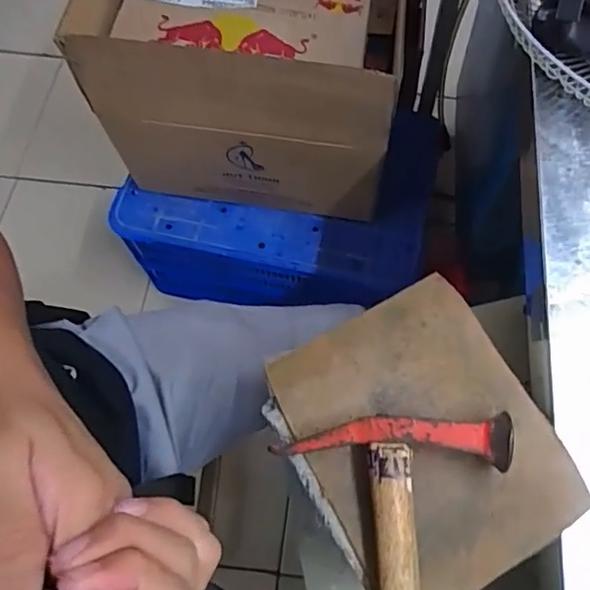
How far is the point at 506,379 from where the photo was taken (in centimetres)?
37.1

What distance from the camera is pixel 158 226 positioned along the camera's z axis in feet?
3.409

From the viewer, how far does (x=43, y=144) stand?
1.816 m

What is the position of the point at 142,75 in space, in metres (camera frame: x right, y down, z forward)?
(-0.210, -0.305, 0.770)

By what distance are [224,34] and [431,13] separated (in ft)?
3.556

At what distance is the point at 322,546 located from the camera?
0.486m

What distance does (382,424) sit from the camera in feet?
1.124

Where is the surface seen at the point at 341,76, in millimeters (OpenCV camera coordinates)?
(61, -283, 695)

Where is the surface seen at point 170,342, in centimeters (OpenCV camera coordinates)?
(-12.2, 4.6, 56.5)

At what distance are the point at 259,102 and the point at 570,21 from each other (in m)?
0.435

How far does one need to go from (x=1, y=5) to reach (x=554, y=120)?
2.116m

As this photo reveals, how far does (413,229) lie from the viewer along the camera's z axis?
3.040ft

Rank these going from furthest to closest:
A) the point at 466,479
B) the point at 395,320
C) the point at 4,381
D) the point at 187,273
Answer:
the point at 187,273 > the point at 395,320 > the point at 466,479 > the point at 4,381

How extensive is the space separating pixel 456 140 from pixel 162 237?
0.934 m

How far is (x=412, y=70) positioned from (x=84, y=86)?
0.644m

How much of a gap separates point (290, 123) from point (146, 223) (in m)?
0.393

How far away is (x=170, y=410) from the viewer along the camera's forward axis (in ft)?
1.787

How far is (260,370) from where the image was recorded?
61.6 centimetres

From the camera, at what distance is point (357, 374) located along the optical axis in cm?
38.0

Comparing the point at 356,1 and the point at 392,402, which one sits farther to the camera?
the point at 356,1

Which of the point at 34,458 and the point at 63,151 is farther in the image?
the point at 63,151

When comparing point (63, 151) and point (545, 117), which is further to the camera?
point (63, 151)

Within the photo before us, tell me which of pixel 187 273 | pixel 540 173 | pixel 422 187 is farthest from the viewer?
pixel 422 187
